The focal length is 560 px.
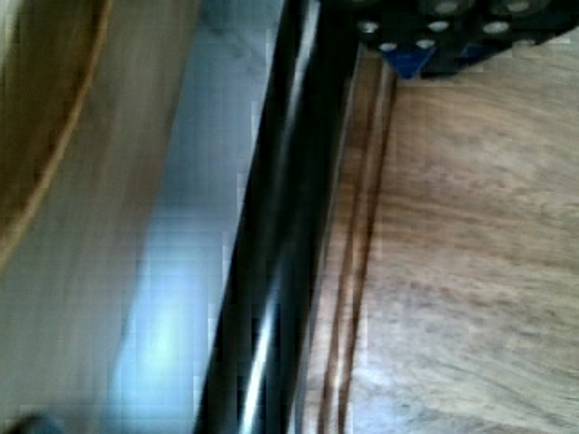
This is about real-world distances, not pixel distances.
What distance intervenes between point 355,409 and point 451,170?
3.66 inches

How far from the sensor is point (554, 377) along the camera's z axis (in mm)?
193

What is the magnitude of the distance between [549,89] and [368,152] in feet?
0.246

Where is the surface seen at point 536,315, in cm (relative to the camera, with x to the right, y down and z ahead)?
(8.8, 3.5, 19.7)

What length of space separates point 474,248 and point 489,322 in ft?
0.088

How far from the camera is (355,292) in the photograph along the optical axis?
20.0cm

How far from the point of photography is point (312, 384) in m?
0.194

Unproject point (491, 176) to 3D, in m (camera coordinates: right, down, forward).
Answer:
(0.076, -0.015, 0.207)

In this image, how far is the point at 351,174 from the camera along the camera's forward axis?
0.680 ft

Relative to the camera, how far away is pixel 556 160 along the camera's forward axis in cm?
20.8

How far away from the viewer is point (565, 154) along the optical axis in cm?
20.8

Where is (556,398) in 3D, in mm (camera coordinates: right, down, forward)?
(93, 63, 192)

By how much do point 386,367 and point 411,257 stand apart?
0.040 metres

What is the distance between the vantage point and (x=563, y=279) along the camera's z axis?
7.86 inches

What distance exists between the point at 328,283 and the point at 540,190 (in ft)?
0.284

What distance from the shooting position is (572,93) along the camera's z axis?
212 millimetres

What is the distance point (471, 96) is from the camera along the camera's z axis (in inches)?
8.36

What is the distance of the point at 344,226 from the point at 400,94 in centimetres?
5.6
